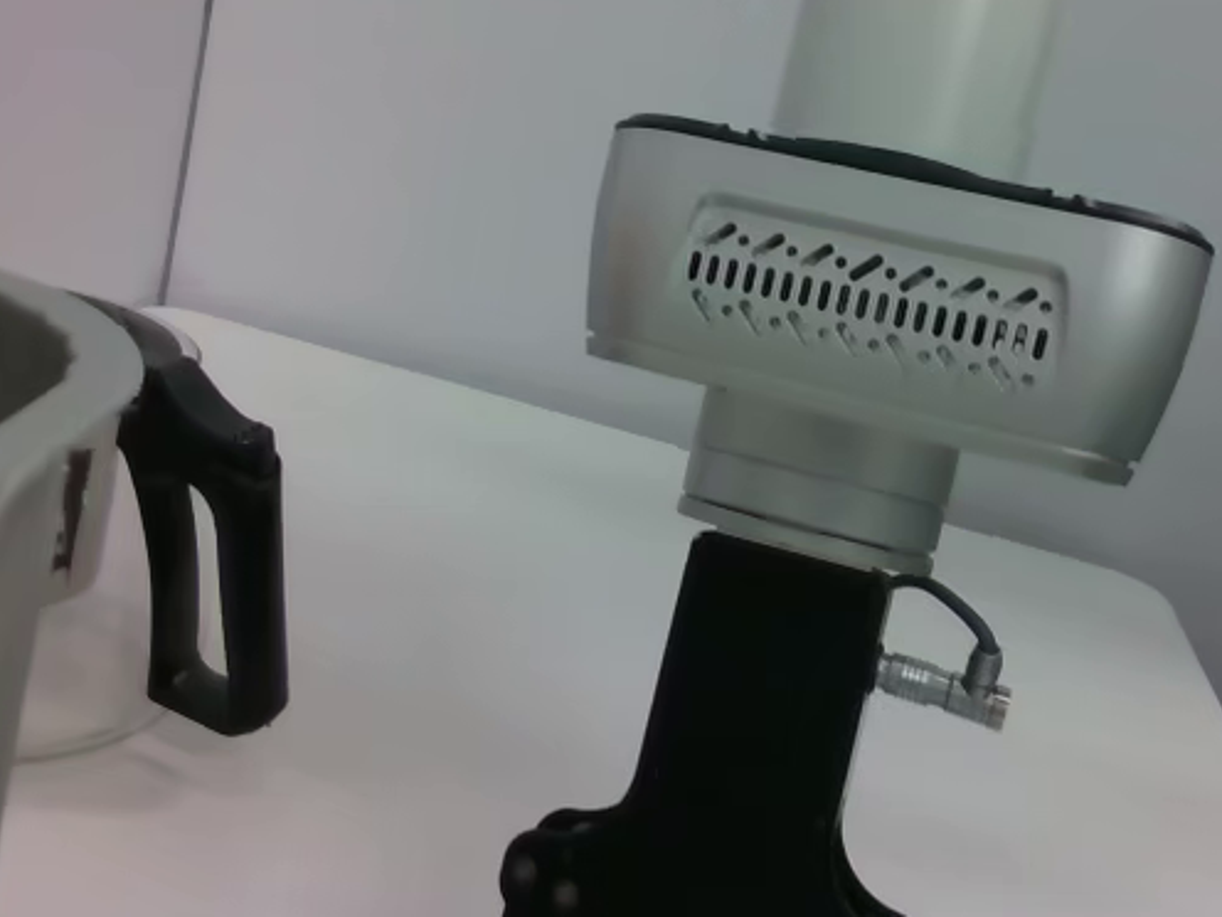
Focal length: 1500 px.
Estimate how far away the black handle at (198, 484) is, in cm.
43.4
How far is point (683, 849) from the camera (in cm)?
32.7
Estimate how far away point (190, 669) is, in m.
0.444
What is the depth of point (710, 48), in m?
0.792
